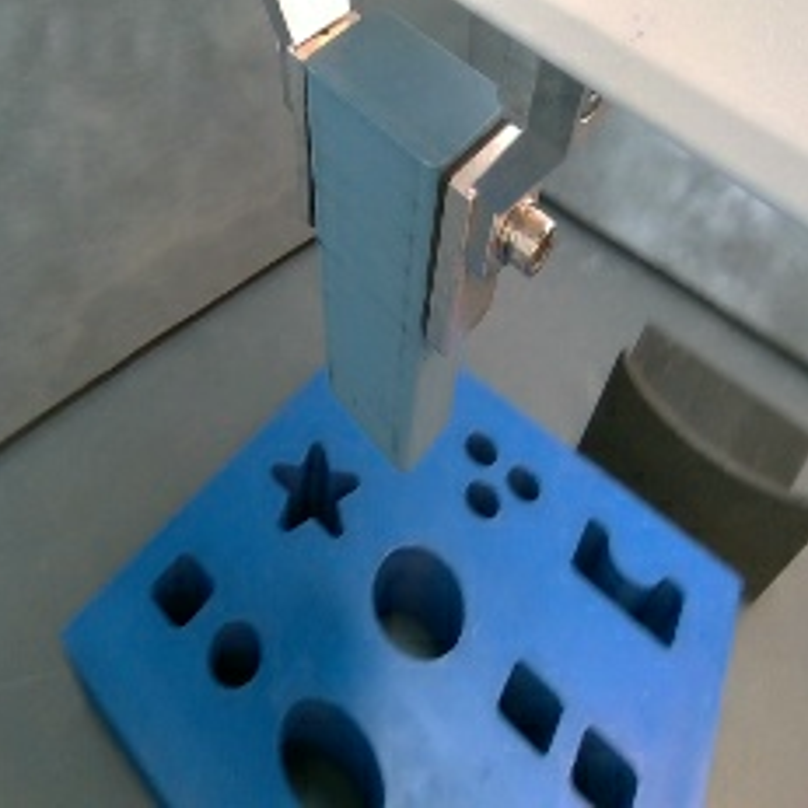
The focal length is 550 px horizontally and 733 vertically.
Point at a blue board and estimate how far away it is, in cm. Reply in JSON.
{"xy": [491, 624], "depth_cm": 24.6}
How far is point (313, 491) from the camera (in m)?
0.299
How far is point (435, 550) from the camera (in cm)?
26.4
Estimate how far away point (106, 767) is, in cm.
24.0
